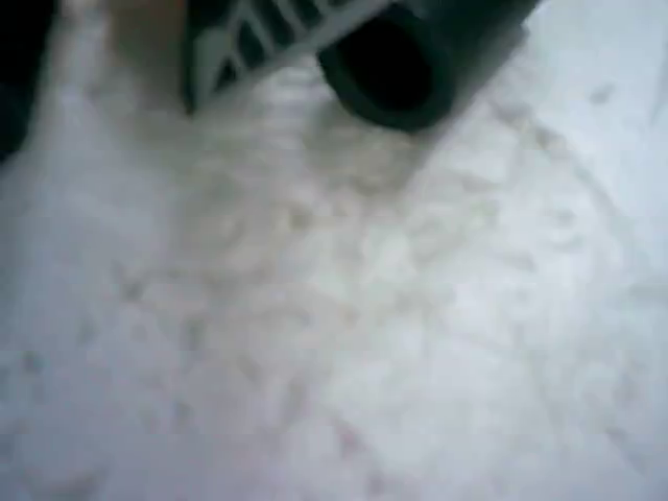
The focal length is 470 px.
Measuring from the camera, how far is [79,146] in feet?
0.399

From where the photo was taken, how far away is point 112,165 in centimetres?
12.4

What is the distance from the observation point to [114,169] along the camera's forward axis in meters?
0.124

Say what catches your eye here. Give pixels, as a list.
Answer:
- black sleeve (391, 68)
- white paper (335, 335)

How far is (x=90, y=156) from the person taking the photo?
12.3 cm

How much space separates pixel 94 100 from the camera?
0.116 m
